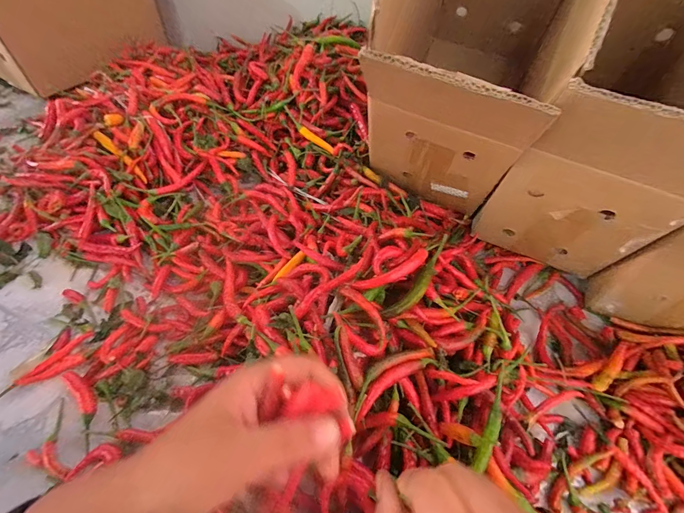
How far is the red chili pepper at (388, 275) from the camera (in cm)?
27.9
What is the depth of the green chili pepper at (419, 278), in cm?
28.5
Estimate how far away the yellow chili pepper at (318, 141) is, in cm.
45.9
